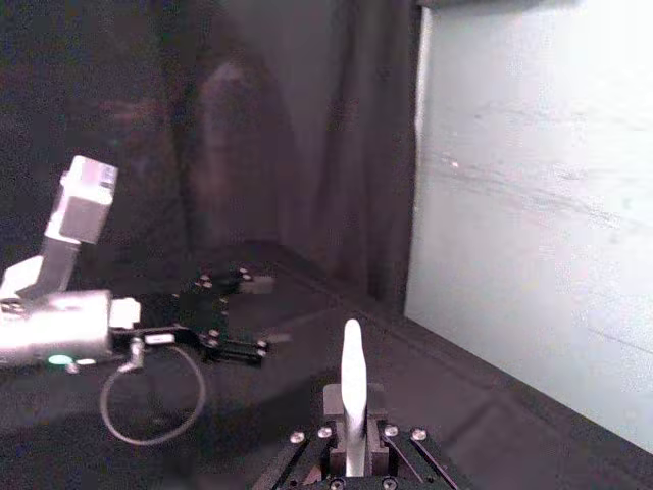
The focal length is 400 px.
**Question:** Determine whether point column 516, row 441 is positioned farther from the camera than point column 147, row 42. (yes/no)
**Answer:** no

**Question:** depth from camera for point column 438, row 90
I need it in millimeters.
**Answer:** The picture puts point column 438, row 90 at a depth of 825 millimeters.

**Question:** How far back from the lens is point column 618, row 384? I need it in millimeters.
**Answer:** The estimated depth of point column 618, row 384 from the camera is 669 millimeters.

**Question:** What's the spatial distance between point column 516, row 441 and point column 121, row 189? I need it in millimeters.
**Answer:** The distance separating point column 516, row 441 and point column 121, row 189 is roughly 722 millimeters.

**Question:** distance camera point column 77, row 405
I need it in millimeters.
**Answer:** The depth of point column 77, row 405 is 425 millimeters.

**Question:** how far is point column 77, row 405 from point column 147, row 42 in real life
I need it in millimeters.
**Answer:** The vector from point column 147, row 42 to point column 77, row 405 has a length of 567 millimeters.

**Question:** Distance of point column 121, row 189 from the lens? I need it in millimeters.
**Answer:** Point column 121, row 189 appears at a camera distance of 735 millimeters.

